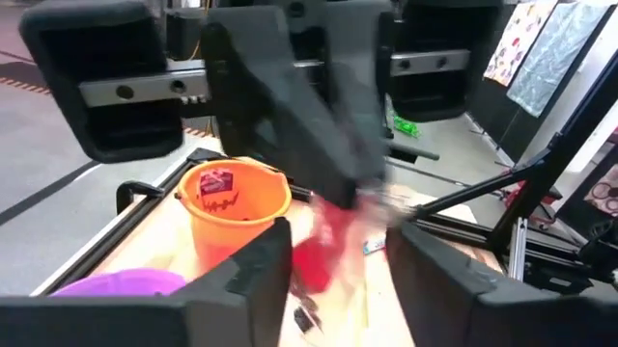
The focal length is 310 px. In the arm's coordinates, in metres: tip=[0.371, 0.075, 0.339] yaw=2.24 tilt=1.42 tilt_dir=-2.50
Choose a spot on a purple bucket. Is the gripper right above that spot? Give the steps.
Purple bucket: pixel (136, 282)
Spot straight below the gripper: (340, 230)
Offset right in the picture ≈ -0.148 m
Offset up in the picture ≈ 0.141 m, after correcting for the viewing angle (in raw pixels, the point is below the landing spot)
Picture right, in the arm's axes = (cos(yaw), sin(yaw)) = (cos(2.24), sin(2.24)) = (-0.620, 0.784)
Picture up, in the arm's axes = (-sin(yaw), cos(yaw)) = (-0.784, -0.620)
Move = offset right * picture right + offset up * picture up = -0.148 * (-0.620, 0.784) + 0.141 * (-0.784, -0.620) = (-0.019, -0.203) m
Target = tip + move = (0.371, 0.075) + (-0.019, -0.203) = (0.352, -0.128) m
Distance to move = sqrt((-0.019)^2 + (-0.203)^2) = 0.204 m
Lined up (within 0.02 m)? 0.204 >= 0.02, so no
